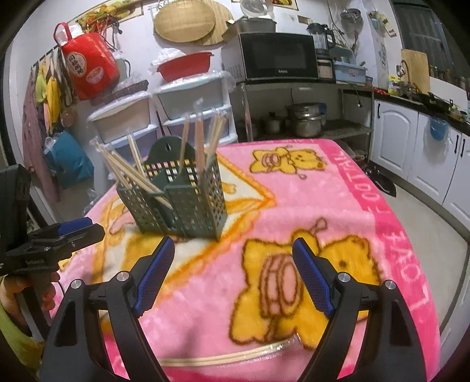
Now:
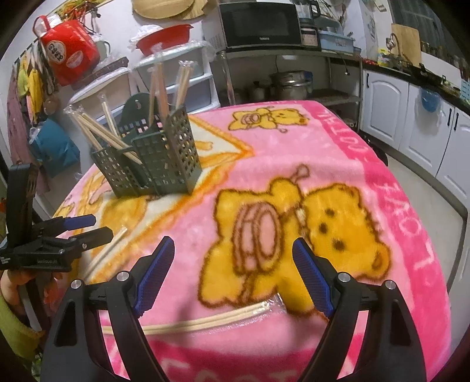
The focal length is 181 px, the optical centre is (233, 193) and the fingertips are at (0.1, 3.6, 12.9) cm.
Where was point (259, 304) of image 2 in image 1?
[281, 341]
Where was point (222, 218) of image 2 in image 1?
[250, 268]
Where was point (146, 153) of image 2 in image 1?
[178, 201]
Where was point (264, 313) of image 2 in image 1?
[285, 349]
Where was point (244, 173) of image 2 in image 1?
[269, 224]
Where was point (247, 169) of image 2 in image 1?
[271, 221]
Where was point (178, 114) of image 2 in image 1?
[211, 166]
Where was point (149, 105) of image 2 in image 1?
[180, 150]
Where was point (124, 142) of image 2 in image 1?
[155, 185]
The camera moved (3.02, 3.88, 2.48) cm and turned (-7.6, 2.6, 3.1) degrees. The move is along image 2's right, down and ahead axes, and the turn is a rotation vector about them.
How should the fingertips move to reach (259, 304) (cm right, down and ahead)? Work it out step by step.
In image 1: (281, 341)
Lens distortion: too large to triangulate
Depth ≈ 13.5 cm
Right of the camera ≈ 2.3 cm
Down from the camera ≈ 9.7 cm
Offset = (right, down, depth) - fingertips = (2.3, 9.7, 13.5) - (0.1, 3.6, 12.9) = (2.2, 6.1, 0.6) cm
Between the fingers? no
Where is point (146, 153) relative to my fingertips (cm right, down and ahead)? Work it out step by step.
In image 1: (178, 201)
Lens distortion: too large to triangulate
Depth ≈ 22.9 cm
Right of the camera ≈ -12.2 cm
Down from the camera ≈ -5.6 cm
Offset = (right, down, depth) - fingertips = (-12.2, -5.6, 22.9) - (0.1, 3.6, 12.9) = (-12.3, -9.2, 10.0) cm
Between the fingers? no
